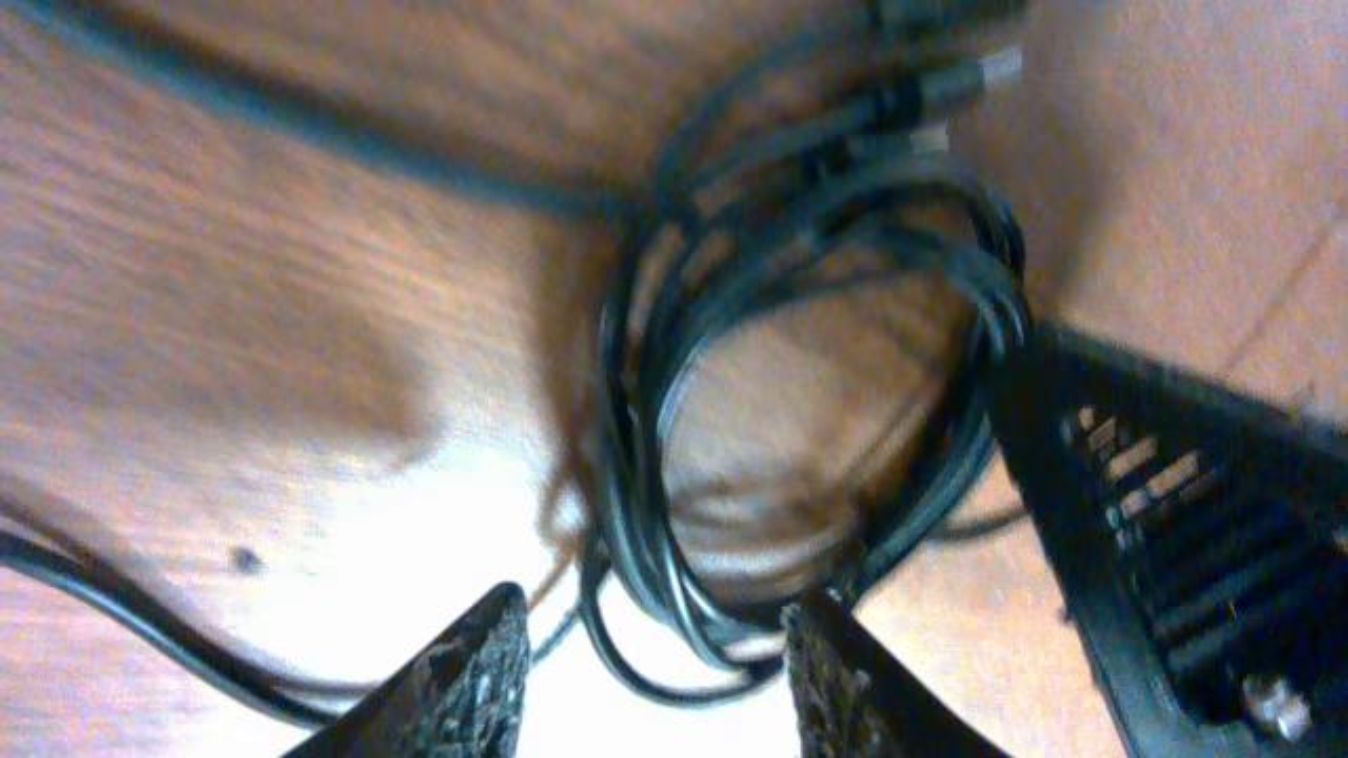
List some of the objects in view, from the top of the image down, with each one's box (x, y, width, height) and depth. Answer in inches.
- coiled black cable: [0, 0, 1030, 726]; 4.6 in
- black plastic part: [992, 326, 356, 432]; 4.3 in

